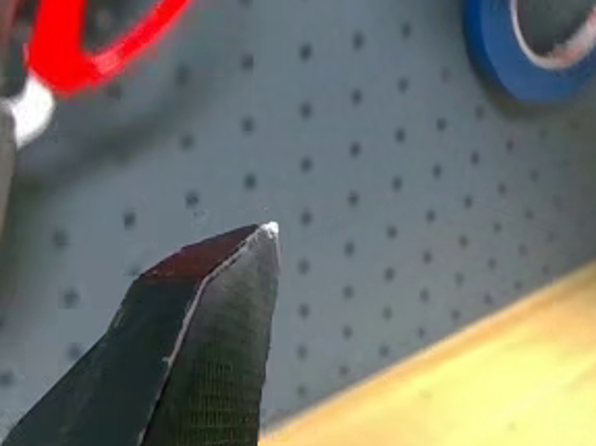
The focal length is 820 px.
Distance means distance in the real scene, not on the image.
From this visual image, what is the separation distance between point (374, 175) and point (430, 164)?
0.104 ft

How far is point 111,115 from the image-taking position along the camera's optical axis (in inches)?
10.86

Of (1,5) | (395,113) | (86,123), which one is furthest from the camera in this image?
(395,113)

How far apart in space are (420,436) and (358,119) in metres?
0.15

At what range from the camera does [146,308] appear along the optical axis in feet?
0.27

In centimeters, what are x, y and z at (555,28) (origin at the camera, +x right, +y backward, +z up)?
(11.8, -36.3, 9.0)

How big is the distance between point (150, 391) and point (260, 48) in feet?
0.77

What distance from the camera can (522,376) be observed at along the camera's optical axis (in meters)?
0.41

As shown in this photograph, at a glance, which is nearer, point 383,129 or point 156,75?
point 156,75

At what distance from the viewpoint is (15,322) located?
297mm

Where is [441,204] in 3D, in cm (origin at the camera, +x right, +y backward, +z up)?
(6.9, -38.9, 0.9)

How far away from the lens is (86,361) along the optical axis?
0.08 metres

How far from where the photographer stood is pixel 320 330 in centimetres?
38.5

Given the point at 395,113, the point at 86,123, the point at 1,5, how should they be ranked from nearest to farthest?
the point at 1,5 → the point at 86,123 → the point at 395,113

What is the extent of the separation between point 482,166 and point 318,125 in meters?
0.10

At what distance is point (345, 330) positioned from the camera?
0.39 meters

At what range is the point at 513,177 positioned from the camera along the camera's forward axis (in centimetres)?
40.8

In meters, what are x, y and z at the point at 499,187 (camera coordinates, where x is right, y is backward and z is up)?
(0.102, -0.407, 0.018)

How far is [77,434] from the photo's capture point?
70 millimetres

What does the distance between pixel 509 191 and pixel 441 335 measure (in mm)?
86

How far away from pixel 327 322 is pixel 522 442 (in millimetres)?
107

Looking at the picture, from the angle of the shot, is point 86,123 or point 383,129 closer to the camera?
point 86,123

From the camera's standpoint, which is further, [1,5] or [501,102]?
[501,102]
